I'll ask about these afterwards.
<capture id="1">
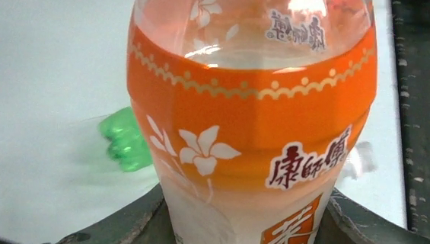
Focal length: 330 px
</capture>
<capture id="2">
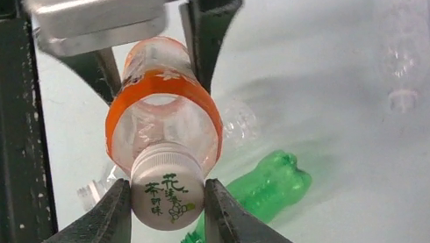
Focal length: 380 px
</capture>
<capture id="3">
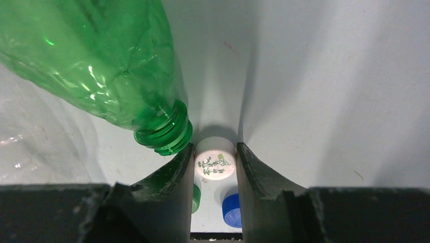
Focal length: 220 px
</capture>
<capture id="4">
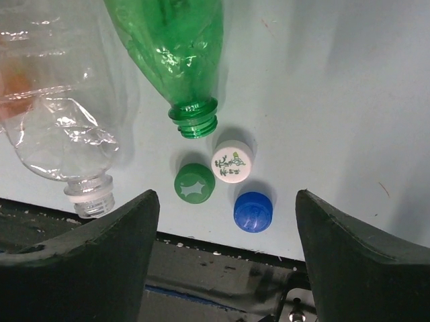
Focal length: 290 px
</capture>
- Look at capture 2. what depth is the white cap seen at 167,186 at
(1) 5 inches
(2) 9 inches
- 1
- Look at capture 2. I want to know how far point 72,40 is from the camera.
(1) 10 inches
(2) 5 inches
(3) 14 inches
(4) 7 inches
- 2
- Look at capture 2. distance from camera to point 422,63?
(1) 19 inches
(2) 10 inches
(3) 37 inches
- 1
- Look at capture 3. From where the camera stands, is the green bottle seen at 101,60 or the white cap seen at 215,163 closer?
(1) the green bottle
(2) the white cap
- 1
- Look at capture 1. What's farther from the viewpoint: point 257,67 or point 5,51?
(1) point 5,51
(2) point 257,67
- 1
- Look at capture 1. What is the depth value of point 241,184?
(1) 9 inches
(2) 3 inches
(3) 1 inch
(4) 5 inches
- 2
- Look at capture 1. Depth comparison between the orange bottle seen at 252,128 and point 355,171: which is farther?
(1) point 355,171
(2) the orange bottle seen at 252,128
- 1
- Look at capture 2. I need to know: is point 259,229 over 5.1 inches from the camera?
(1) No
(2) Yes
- 1
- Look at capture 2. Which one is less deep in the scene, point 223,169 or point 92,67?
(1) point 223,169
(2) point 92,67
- 2
